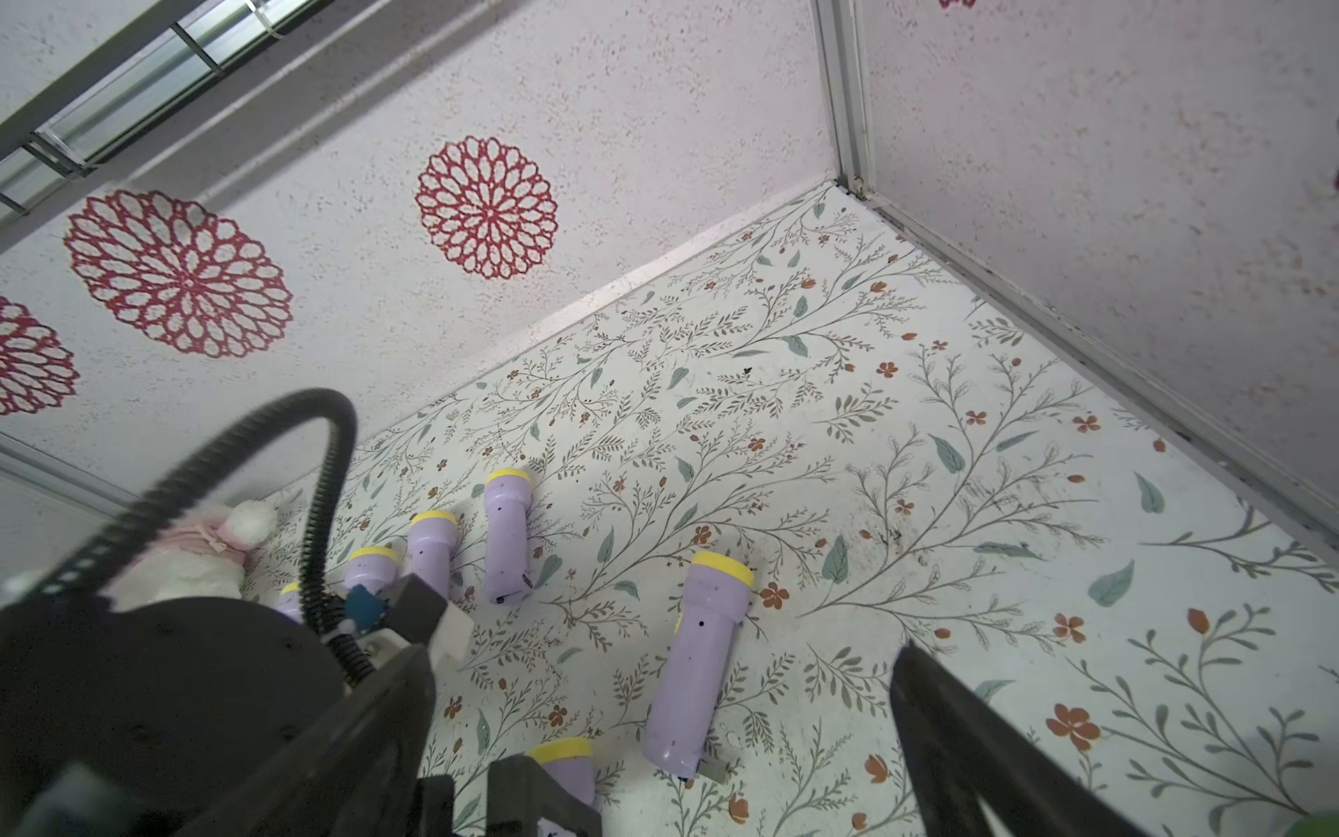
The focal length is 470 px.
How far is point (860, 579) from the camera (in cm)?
31.6
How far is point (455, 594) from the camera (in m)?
0.460
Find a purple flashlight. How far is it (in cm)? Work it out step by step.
Location: (718, 588)
Edges: (669, 657), (724, 673)
Span in pixels = √((724 - 669)² + (673 - 657)²) = 57 px
Physical span ≈ 3.6 cm
Depth = focal length · physical span / span in pixels = 470 · 3.6 / 57 = 29.7 cm
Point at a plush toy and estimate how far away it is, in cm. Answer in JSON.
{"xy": [192, 562], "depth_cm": 56.4}
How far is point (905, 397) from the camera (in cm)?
38.3
